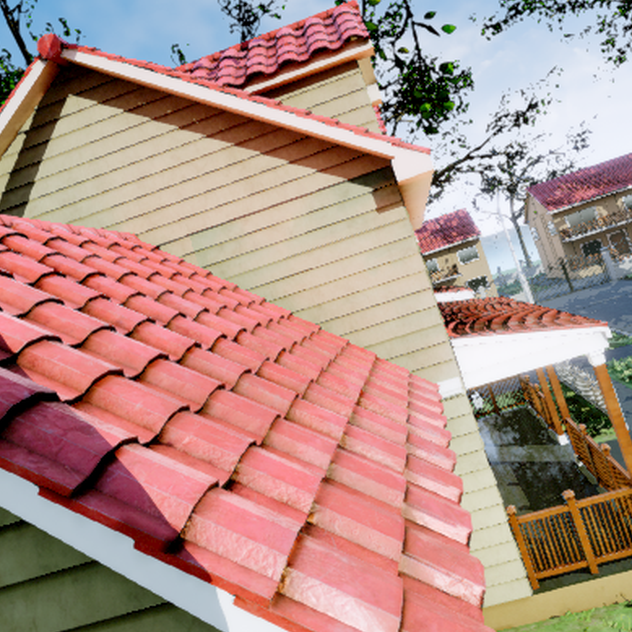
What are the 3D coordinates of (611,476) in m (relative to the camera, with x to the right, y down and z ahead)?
(4.54, 2.43, 7.86)

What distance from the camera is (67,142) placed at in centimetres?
771

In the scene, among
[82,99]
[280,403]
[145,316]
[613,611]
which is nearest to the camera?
[280,403]

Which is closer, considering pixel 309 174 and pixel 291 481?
pixel 291 481

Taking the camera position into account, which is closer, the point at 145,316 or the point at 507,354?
the point at 145,316

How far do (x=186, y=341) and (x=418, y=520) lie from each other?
2040 mm

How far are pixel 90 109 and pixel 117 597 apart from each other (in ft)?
23.3

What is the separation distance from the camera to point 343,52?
715cm

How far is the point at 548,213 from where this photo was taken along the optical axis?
155ft

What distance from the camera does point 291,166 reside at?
7125 mm

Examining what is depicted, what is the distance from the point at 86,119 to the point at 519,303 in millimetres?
9099

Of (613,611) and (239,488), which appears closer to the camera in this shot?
(239,488)

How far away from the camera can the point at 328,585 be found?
2.08 m

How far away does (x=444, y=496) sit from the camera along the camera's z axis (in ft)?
11.7

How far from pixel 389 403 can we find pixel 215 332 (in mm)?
1704

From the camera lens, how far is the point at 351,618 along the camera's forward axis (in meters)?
2.03

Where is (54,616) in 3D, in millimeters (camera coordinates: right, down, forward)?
(-1114, 1280, 2479)

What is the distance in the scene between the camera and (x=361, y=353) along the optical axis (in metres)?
6.80

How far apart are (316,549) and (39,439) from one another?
1.19m

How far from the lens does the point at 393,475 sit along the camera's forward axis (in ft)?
10.7

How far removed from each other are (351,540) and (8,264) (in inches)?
127

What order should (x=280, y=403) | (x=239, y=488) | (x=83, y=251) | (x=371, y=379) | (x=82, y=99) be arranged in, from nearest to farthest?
1. (x=239, y=488)
2. (x=280, y=403)
3. (x=83, y=251)
4. (x=371, y=379)
5. (x=82, y=99)

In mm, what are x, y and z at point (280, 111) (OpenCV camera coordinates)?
(-468, -2767, 6817)
